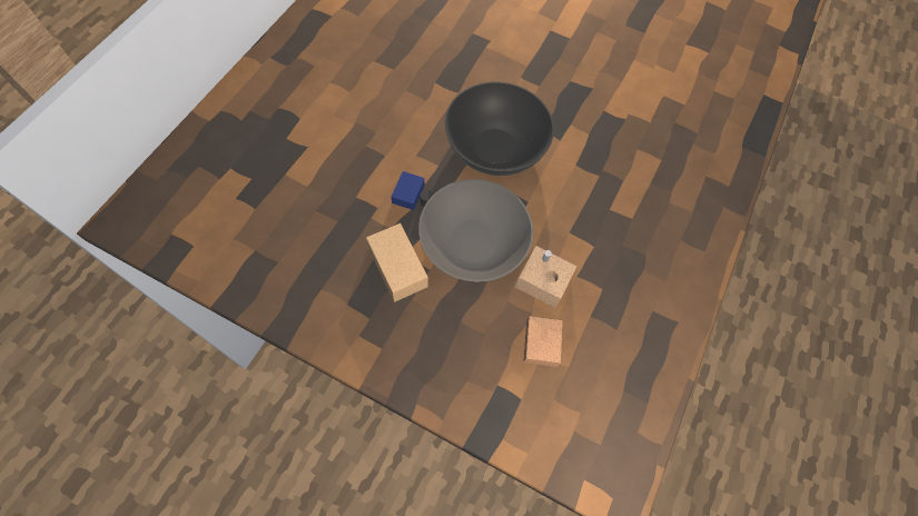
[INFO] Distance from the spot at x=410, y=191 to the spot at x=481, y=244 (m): 0.15
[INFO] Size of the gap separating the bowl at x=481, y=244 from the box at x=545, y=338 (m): 0.07
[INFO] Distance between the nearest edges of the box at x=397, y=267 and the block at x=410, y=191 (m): 0.05
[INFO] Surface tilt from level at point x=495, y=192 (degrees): 60
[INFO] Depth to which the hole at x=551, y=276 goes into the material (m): 0.02
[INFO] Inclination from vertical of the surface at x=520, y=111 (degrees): 37
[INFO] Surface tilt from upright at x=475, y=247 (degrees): 90
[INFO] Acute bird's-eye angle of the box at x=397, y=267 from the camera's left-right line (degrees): 63
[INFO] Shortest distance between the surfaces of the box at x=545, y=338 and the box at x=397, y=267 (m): 0.17
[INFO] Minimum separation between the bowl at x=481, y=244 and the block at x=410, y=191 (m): 0.04
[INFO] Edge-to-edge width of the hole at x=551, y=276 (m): 0.02
